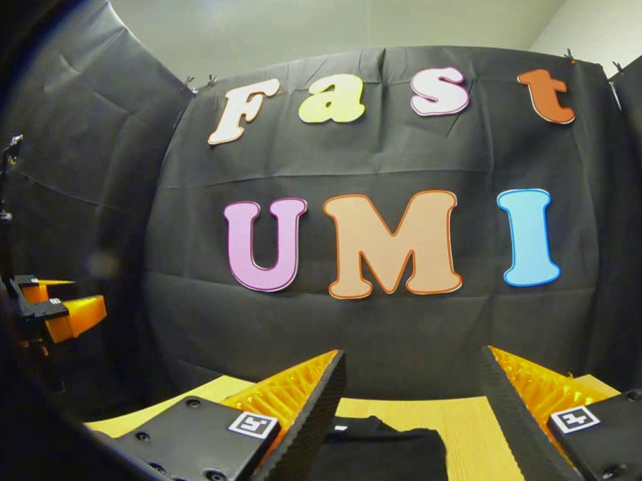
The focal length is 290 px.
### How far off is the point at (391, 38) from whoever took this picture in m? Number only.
1.599

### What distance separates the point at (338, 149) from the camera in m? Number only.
0.826

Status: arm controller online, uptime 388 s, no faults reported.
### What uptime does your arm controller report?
388 s

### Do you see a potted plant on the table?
No, there is no potted plant on the table.

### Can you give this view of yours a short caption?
Colourful letters on a dark backdrop above a wooden table, seen past a gripper's open jaws.

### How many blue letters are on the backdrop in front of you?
Just one.

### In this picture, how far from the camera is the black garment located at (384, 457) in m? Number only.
0.381

